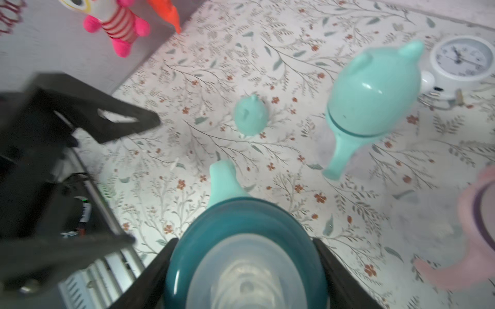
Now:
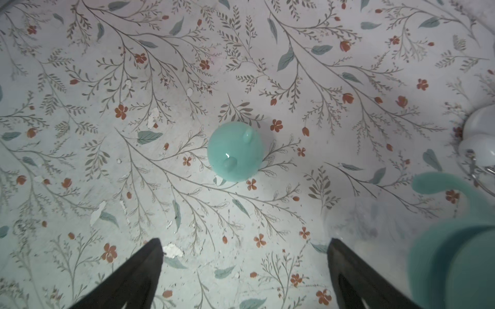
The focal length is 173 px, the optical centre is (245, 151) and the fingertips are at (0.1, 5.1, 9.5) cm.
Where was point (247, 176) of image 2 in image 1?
[259, 130]
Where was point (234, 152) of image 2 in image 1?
[246, 108]
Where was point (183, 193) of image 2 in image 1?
[221, 146]
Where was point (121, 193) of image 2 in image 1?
[187, 151]
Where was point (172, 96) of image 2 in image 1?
[212, 97]
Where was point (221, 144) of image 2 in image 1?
[239, 106]
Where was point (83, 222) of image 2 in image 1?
[167, 170]
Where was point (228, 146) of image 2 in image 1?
[243, 104]
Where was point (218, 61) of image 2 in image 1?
[237, 74]
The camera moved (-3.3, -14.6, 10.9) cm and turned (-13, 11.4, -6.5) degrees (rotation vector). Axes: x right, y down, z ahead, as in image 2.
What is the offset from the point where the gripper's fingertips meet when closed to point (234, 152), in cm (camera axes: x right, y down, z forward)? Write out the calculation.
Same point in image 1: (246, 108)
Lens distortion: small
With the camera's turn undone = (246, 108) rotated by (13, -11.4, 6.5) degrees = (217, 60)
Disparity in y = 60 − 152 = -92 px
Pixels from centre = 60 − 151 = -91 px
Depth = (focal length × move down − pixels from centre × move ahead) / disparity = (173 × (-14.6) − (-91) × 10.9) / (-92) = (-2525.8 − (-991.9)) / (-92) = -1533.9 / (-92) = 16.7 cm
Right of the camera = (x − centre x) × depth / focal length = (234 − 245) × 16.7 / 173 = -1.1 cm
Down from the camera = (y − centre y) × depth / focal length = (152 − 151) × 16.7 / 173 = 0.1 cm
Offset = (right, down, depth) − fingertips = (-1.1, 0.1, 16.7) − (0.1, 5.1, 9.5) = (-1.2, -5.0, 7.2) cm
Would the fingertips close on that exact spot? no
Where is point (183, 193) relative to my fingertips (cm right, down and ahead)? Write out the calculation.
Same point in image 1: (221, 146)
Lens distortion: small
With the camera's turn undone = (221, 146) rotated by (13, -11.4, 6.5) degrees = (186, 99)
Disparity in y = 99 − 193 = -94 px
Pixels from centre = 99 − 151 = -52 px
Depth = (focal length × move down − pixels from centre × move ahead) / disparity = (173 × (-14.6) − (-52) × 10.9) / (-94) = (-2525.8 − (-566.8)) / (-94) = -1959 / (-94) = 20.8 cm
Right of the camera ≈ -7.5 cm
Down from the camera ≈ 4.7 cm
Offset = (right, down, depth) − fingertips = (-7.5, 4.7, 20.8) − (0.1, 5.1, 9.5) = (-7.6, -0.4, 11.3) cm
Would the fingertips close on that exact spot? no
